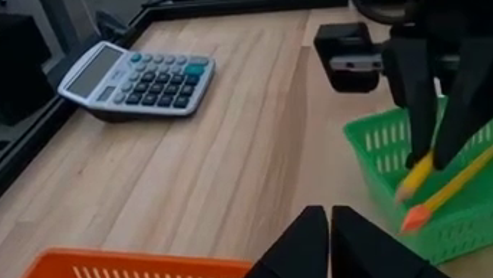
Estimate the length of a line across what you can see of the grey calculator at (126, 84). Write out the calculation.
Real size ≈ 15.2 cm
Endpoints: (65, 76), (203, 94)
Apparent size = √((203 - 65)² + (94 - 76)²) = 139 px
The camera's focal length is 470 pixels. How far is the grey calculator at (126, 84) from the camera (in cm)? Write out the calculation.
Depth = focal length · real size / apparent size = 470 · 15.2 / 139 = 51.4 cm
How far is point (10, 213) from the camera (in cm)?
40.6
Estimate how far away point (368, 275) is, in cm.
7.3
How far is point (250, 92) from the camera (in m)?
0.51
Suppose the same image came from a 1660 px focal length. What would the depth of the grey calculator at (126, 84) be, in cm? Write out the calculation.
Depth = focal length · real size / apparent size = 1660 · 15.2 / 139 = 181.5 cm
